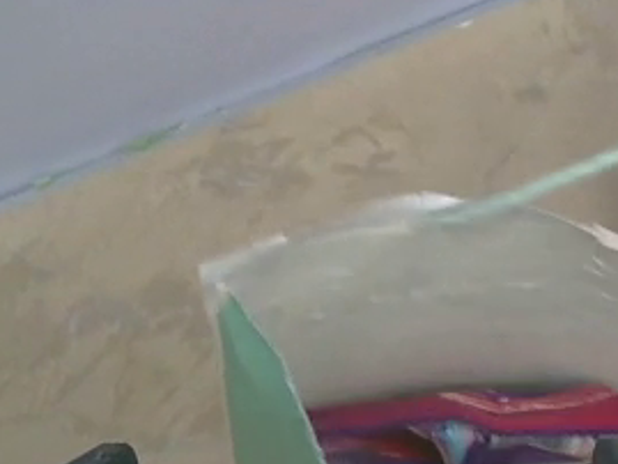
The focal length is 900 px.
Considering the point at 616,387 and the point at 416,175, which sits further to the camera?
the point at 416,175

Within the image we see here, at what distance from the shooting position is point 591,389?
0.984 ft

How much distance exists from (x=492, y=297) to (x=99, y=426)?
0.262 meters

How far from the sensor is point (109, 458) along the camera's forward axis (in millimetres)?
137

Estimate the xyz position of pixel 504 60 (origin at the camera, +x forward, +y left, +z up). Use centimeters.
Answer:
(60.6, -13.3, 11.5)

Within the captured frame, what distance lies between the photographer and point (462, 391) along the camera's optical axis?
1.007 ft

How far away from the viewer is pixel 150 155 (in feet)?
1.779

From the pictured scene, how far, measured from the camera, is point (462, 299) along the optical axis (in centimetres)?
26.9

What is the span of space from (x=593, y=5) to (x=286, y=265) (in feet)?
1.580

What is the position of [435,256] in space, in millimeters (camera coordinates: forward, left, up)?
(251, -36, -7)

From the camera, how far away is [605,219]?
552mm

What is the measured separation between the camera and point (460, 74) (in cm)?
59.6

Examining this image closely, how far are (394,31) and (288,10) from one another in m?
0.091

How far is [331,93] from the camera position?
57.7 cm

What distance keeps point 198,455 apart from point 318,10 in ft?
0.904

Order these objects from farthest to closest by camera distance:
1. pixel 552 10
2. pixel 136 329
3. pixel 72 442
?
pixel 552 10 → pixel 136 329 → pixel 72 442

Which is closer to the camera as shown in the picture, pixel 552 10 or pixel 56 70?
pixel 56 70

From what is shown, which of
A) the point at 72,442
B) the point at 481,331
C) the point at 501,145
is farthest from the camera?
the point at 501,145

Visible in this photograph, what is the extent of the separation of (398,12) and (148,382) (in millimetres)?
295

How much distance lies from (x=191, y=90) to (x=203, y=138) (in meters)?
0.030

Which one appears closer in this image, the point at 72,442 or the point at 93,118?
the point at 72,442

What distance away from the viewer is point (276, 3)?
0.534 meters

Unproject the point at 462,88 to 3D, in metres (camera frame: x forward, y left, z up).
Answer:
(0.591, -0.102, 0.094)
